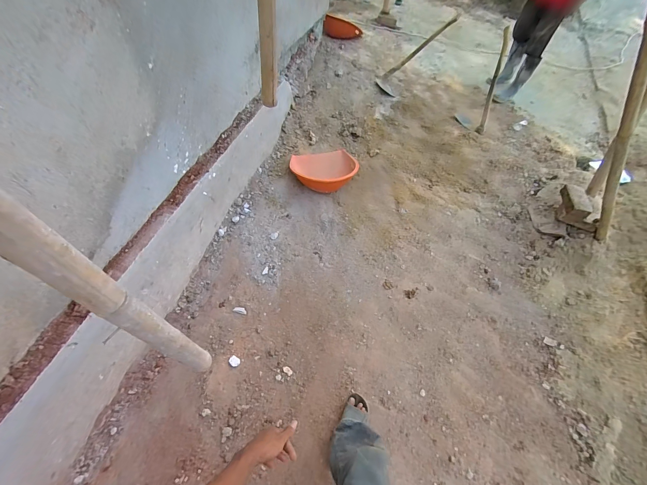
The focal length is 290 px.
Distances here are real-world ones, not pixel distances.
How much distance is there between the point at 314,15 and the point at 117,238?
2.215m

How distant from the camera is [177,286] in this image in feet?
5.012

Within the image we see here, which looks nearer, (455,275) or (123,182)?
(123,182)

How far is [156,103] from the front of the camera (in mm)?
1198

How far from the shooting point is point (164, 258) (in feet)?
4.609

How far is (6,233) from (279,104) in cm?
193.6

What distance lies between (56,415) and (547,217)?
2.573 metres

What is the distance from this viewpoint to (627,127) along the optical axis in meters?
1.218

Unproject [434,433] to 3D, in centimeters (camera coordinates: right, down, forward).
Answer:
(46.8, 80.8, 123.5)

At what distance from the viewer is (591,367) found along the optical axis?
1373mm

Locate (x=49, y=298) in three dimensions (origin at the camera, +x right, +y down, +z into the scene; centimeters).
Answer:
(-98.5, 20.0, 105.0)

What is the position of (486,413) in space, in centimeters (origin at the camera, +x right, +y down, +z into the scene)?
(73.0, 76.7, 130.7)

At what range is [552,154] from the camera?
2.220 meters

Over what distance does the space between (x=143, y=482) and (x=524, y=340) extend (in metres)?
1.821

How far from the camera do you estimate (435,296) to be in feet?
5.076

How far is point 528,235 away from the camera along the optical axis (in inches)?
69.65

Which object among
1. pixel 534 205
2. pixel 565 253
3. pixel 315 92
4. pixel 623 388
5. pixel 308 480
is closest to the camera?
pixel 308 480

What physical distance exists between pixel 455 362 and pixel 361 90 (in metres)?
2.117

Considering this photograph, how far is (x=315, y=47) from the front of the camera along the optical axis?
2.389 meters

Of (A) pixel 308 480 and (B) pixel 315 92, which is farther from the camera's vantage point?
(B) pixel 315 92

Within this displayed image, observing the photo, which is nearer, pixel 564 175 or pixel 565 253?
pixel 565 253

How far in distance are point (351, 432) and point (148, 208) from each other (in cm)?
128.9

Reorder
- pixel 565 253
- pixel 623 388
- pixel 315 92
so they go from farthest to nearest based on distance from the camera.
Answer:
pixel 315 92, pixel 565 253, pixel 623 388
